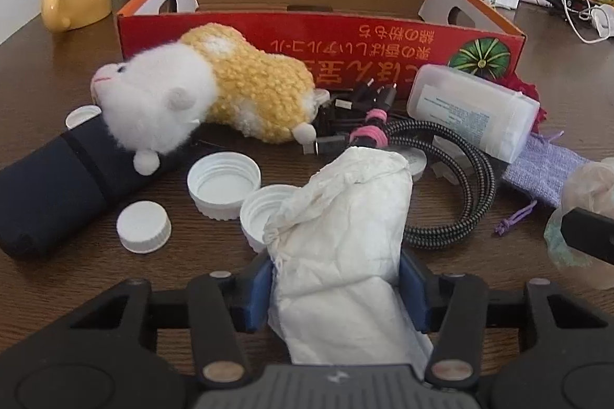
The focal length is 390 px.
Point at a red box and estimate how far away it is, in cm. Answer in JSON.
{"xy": [321, 51], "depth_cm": 28.4}
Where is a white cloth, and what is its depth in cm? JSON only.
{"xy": [347, 247], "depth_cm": 13.0}
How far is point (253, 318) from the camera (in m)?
0.099
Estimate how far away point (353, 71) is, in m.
0.302
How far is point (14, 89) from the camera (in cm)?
28.8
